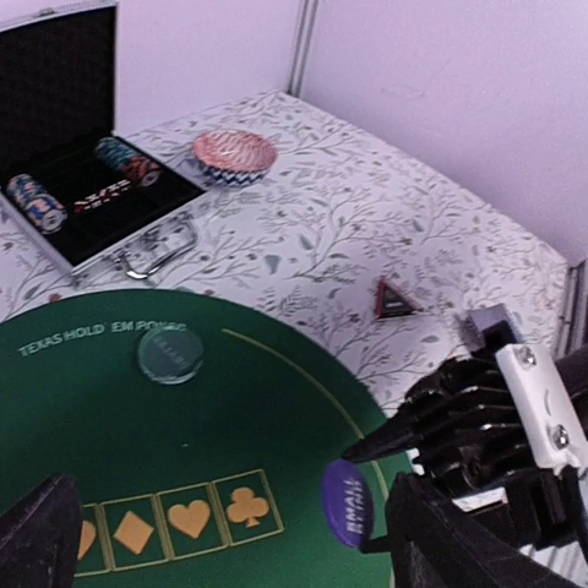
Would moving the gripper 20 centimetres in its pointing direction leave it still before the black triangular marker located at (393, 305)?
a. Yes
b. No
a
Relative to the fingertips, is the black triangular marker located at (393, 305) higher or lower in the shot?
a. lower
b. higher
b
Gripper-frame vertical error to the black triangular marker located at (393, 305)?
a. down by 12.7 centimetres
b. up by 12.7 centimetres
a
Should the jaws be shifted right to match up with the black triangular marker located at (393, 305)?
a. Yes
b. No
a
